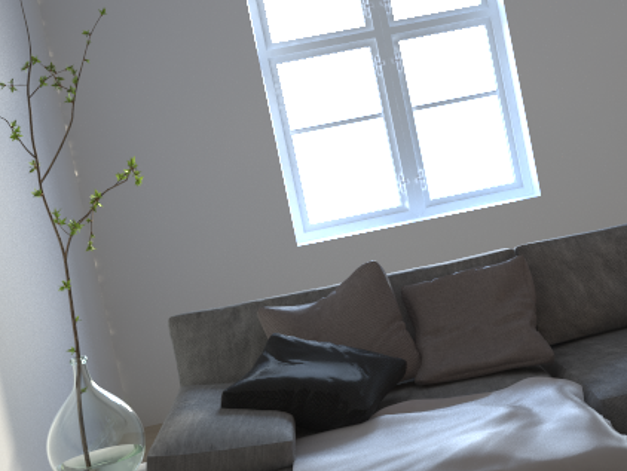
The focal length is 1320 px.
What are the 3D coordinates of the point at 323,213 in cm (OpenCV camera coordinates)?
(5, -11, 659)

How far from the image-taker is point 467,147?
21.6ft

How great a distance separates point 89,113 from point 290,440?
11.3 ft

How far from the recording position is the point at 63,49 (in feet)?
20.6

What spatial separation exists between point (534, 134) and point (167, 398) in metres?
2.16

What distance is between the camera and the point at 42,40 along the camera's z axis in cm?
615

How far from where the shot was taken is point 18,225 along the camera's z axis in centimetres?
491

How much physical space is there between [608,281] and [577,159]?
2383 millimetres

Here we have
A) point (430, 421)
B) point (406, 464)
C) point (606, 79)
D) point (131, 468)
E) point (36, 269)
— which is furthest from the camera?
point (606, 79)

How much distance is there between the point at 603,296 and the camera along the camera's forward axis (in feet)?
13.2

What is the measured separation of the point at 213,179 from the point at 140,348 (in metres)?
0.87

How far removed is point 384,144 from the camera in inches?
258

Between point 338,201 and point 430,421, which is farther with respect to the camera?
point 338,201

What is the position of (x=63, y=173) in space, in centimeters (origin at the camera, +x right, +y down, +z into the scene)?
(-109, -28, 599)

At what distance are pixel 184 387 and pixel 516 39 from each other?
3.03m

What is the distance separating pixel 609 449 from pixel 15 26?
11.8ft

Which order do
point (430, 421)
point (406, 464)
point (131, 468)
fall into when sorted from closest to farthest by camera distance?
point (406, 464), point (430, 421), point (131, 468)

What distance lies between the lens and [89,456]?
3804 millimetres

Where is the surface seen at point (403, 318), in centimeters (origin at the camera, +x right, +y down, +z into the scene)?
(28, 25, 403)

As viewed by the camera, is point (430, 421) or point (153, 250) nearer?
point (430, 421)

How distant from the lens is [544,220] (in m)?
6.35

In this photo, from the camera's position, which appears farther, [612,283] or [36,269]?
[36,269]

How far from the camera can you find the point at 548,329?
4042 mm
